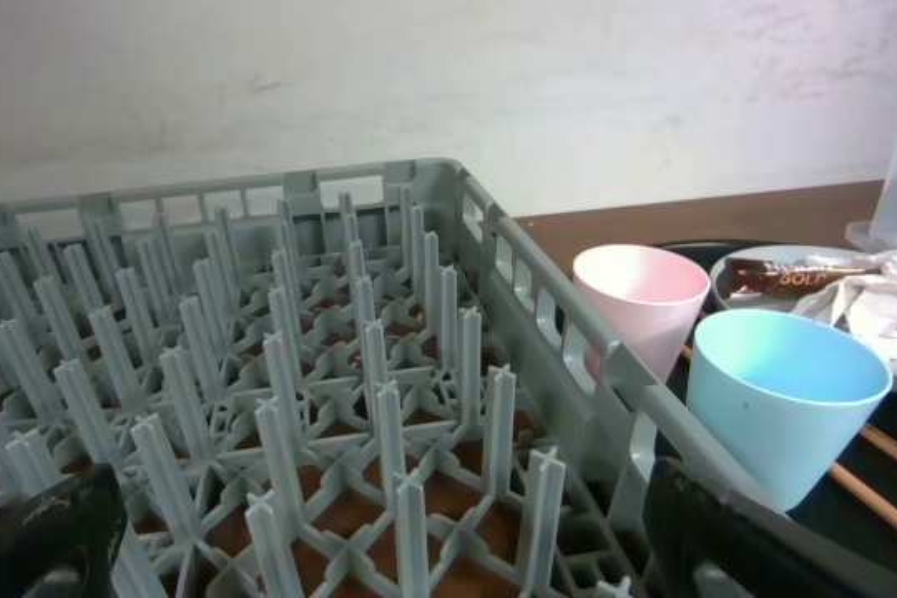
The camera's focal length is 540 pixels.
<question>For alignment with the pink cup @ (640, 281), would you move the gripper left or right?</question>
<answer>Right.</answer>
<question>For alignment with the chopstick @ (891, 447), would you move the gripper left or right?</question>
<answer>Right.</answer>
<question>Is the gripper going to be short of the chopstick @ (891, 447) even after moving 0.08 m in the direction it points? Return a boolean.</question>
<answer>True</answer>
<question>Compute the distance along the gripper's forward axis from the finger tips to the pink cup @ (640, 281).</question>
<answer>0.254 m.</answer>
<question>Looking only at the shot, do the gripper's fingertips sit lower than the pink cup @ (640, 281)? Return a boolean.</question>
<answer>True.</answer>
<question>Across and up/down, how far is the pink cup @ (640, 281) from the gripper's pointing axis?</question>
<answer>0.167 m right; 0.073 m down.</answer>
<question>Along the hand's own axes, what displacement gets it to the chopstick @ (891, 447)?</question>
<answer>0.285 m right; 0.136 m down; 0.165 m forward.</answer>
